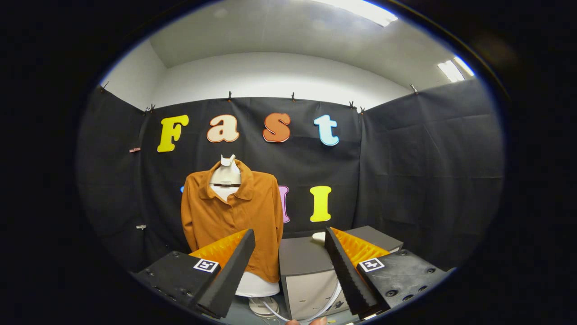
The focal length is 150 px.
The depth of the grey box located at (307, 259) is 468 millimeters.
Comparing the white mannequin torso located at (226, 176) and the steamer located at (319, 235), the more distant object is the steamer.
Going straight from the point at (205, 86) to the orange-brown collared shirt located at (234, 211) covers 1301 millimeters.
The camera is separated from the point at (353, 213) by 1105 millimeters.
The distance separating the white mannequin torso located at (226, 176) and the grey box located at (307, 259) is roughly 493 millimeters.
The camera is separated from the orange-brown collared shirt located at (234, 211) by 520 millimeters.
